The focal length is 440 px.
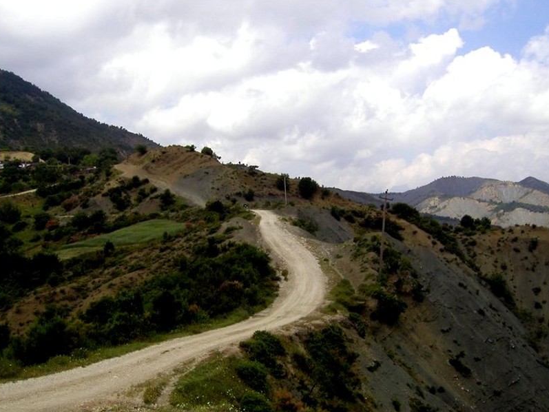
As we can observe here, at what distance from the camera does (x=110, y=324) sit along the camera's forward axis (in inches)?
918

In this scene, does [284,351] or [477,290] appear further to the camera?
[477,290]

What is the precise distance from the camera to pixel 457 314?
39557 millimetres

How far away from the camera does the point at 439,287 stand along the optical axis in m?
42.4

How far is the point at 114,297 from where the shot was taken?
28.8 metres

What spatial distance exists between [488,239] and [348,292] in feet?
156

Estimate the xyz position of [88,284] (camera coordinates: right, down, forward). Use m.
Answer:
(-17.77, 7.49, 41.57)

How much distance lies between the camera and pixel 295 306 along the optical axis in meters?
30.9

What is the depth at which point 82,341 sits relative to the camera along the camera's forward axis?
69.5 ft

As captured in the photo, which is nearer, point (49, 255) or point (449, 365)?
point (449, 365)

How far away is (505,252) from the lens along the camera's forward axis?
227 ft

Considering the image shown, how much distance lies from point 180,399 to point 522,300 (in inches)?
2337

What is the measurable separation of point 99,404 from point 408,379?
1958 centimetres

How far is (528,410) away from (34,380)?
1299 inches

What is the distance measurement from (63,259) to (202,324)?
116ft

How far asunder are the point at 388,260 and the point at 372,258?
4.59ft

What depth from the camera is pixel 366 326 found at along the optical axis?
102 ft

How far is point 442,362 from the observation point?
33926mm

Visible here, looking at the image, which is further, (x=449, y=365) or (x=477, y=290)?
(x=477, y=290)

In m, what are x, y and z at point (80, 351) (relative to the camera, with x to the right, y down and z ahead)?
(-9.00, 6.78, 20.16)

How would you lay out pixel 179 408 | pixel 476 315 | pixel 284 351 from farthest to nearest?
pixel 476 315 > pixel 284 351 > pixel 179 408

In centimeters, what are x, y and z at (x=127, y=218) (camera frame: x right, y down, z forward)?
(-2517, 211, 7504)

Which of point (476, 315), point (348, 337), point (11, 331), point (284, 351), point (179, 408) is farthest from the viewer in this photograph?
point (476, 315)
